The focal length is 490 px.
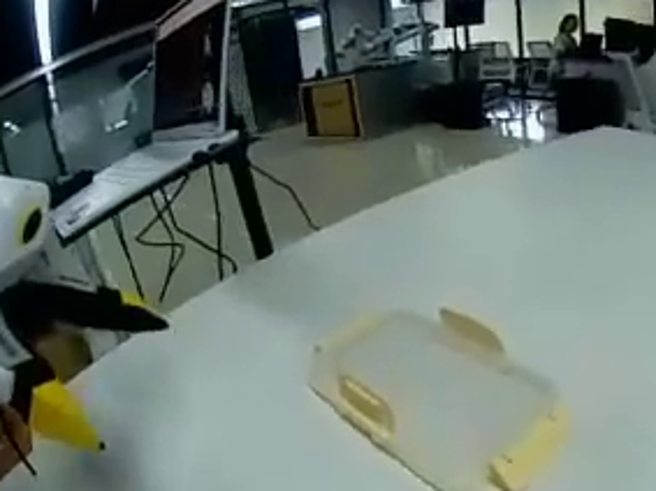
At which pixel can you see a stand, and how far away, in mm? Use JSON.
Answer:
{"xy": [249, 204], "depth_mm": 892}

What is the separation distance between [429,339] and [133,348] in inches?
13.14

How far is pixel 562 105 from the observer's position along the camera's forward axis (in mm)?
3551

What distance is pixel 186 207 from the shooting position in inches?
154.56

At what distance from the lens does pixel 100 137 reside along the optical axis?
192.68 inches

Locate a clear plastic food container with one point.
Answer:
(432,397)

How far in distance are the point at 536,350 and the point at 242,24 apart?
581.0 centimetres

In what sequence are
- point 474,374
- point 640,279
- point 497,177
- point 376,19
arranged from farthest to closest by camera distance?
point 376,19 > point 497,177 > point 640,279 > point 474,374

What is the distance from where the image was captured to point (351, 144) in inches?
179.58

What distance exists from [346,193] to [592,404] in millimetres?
2906

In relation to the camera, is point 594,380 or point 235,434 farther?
point 235,434

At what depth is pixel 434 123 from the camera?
471.9cm

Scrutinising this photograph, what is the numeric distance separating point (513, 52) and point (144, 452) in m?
5.227

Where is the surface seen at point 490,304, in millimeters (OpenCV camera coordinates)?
(139, 50, 402)

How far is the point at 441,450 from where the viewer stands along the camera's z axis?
0.265m

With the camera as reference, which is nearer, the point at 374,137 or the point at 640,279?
the point at 640,279

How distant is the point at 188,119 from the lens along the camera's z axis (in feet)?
2.406

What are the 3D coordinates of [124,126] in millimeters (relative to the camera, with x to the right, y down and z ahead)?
(-2312, -1403, 5009)

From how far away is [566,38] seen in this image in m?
4.127
